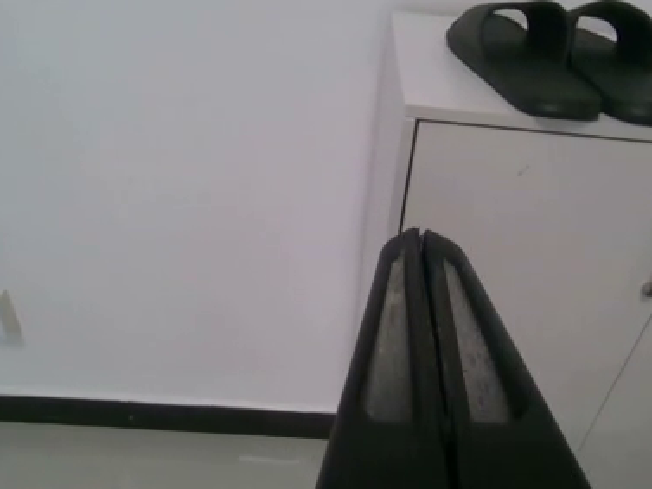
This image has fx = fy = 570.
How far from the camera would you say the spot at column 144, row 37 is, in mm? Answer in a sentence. The spot at column 144, row 37 appears at a camera distance of 665 millimeters.
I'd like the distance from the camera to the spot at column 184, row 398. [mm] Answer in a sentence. Along the camera's viewing axis, the spot at column 184, row 398 is 1002 millimeters out.
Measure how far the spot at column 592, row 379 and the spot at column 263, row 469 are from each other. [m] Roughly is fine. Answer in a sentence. From the spot at column 592, row 379 to the spot at column 263, row 469 it is 0.66 meters.
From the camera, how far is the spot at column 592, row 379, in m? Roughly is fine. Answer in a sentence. The distance between the lens and the spot at column 592, row 379 is 0.53 meters.
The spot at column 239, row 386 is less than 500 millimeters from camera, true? No.
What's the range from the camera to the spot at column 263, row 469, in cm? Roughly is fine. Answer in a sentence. The camera sees the spot at column 263, row 469 at a depth of 100 centimeters.
